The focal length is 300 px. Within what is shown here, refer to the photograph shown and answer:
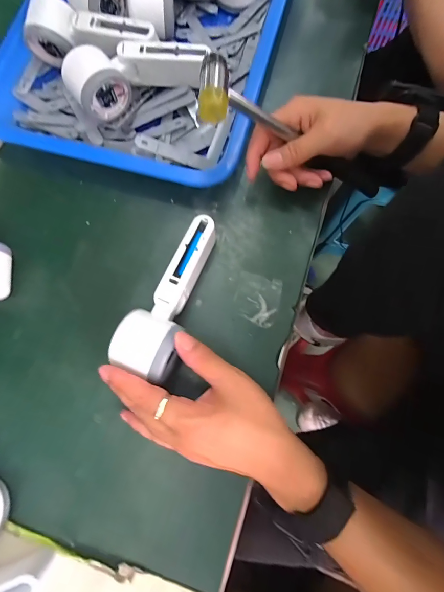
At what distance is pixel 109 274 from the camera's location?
0.343 meters

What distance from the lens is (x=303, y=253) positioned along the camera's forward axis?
1.077 ft

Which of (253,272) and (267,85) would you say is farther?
(267,85)

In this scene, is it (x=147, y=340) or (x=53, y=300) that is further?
(x=53, y=300)

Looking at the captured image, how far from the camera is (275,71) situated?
377mm

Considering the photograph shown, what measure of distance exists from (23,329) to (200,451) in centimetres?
22.7

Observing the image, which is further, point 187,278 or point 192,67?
point 192,67

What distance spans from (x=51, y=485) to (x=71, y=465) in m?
0.024

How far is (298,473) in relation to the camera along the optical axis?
24.7cm

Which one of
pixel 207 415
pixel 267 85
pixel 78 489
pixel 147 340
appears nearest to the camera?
pixel 207 415

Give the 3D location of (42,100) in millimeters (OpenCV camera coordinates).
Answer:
(-228, -249, 367)

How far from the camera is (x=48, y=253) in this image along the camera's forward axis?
34.2 cm

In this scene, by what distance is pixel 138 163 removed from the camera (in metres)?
0.318

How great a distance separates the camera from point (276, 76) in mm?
377

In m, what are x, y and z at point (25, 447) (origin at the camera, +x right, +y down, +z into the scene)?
(-0.192, 0.147, 0.308)

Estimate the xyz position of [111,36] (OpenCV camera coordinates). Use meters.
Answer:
(-0.126, -0.295, 0.324)

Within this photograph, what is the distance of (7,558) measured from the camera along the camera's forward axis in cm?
29.3

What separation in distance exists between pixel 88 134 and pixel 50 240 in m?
0.134

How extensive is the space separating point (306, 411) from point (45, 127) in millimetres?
856

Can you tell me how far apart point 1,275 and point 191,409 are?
0.245 meters

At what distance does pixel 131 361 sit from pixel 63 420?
0.116 m

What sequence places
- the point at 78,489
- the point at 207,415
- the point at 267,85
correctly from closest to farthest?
the point at 207,415 → the point at 78,489 → the point at 267,85

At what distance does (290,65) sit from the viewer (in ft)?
1.258
